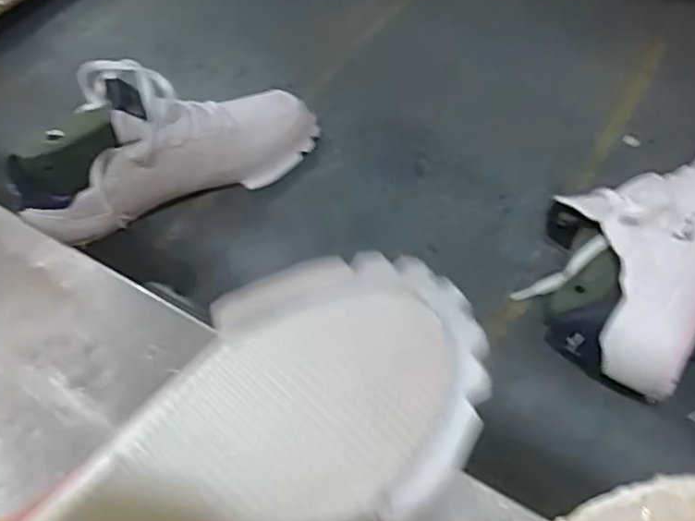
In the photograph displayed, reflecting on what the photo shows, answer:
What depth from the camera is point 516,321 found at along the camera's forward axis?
58.3 cm

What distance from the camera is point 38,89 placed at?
0.781 metres

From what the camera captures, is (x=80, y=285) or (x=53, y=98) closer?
(x=80, y=285)

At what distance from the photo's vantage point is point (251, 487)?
28.5 centimetres

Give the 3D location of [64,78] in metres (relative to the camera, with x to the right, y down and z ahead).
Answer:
(-0.333, -0.214, 0.789)

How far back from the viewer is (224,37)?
2.760ft

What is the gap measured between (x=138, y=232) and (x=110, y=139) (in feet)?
0.335

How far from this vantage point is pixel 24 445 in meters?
0.492

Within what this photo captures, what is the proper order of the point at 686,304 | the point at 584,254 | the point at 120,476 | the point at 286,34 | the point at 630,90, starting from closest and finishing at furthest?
1. the point at 120,476
2. the point at 686,304
3. the point at 584,254
4. the point at 630,90
5. the point at 286,34

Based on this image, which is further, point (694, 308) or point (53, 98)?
point (53, 98)

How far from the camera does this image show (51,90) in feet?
2.556

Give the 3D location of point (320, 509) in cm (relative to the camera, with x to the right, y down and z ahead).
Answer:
(-1.2, 10.9, 29.1)

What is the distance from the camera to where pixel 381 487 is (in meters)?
0.303

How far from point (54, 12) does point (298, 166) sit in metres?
0.417

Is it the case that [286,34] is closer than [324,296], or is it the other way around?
[324,296]

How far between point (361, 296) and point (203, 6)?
67.9 cm

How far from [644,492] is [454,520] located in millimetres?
130

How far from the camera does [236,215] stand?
0.691 meters

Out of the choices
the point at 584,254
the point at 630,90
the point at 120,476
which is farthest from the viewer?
the point at 630,90

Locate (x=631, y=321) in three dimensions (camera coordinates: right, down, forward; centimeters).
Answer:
(21.1, 4.6, 50.1)

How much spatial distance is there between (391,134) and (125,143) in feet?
0.912

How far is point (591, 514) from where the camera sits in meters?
0.365

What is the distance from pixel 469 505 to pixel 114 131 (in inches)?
16.94
